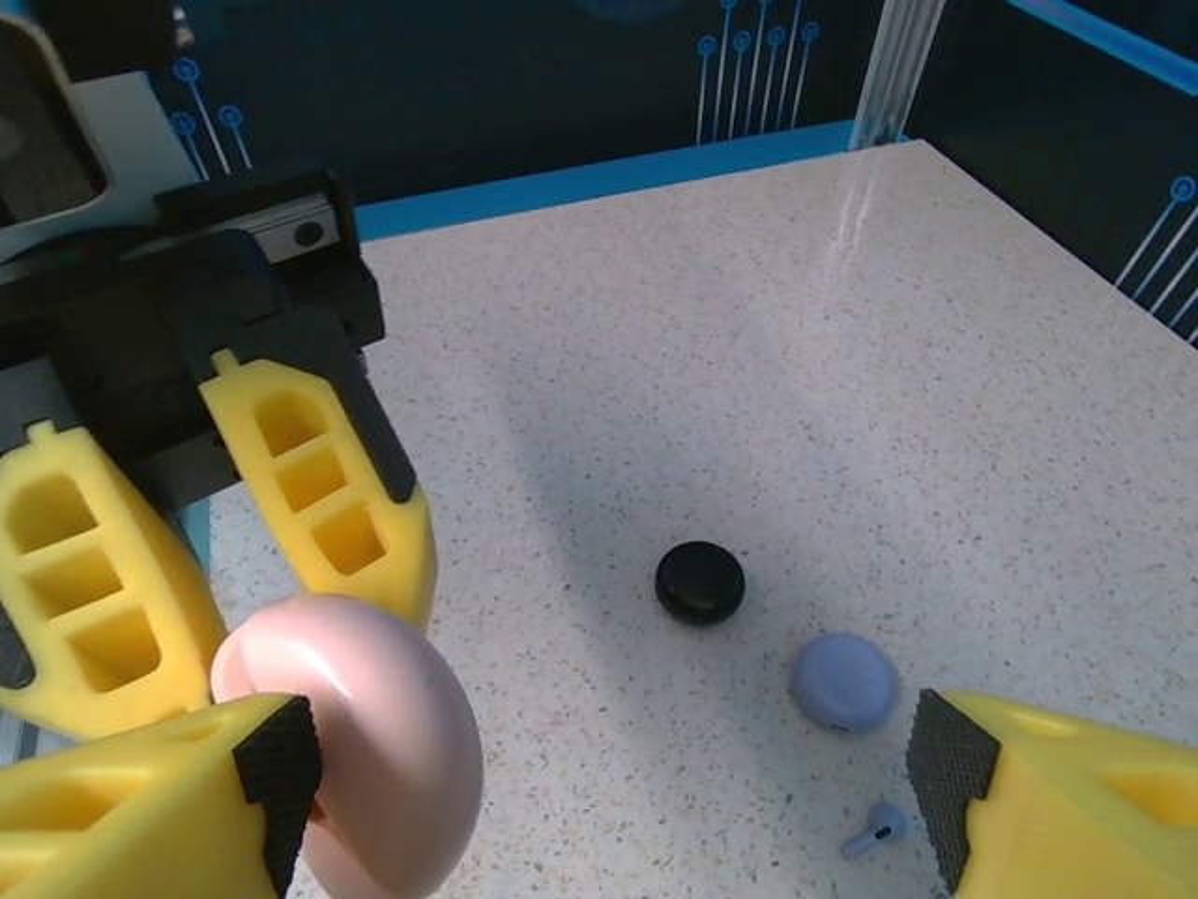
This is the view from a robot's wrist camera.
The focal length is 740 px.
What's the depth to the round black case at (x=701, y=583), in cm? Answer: 39.5
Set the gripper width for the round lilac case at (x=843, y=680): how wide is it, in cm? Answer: 5.1
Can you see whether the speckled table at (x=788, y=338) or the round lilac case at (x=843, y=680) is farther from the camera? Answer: speckled table
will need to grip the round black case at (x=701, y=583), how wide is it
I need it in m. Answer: 0.048
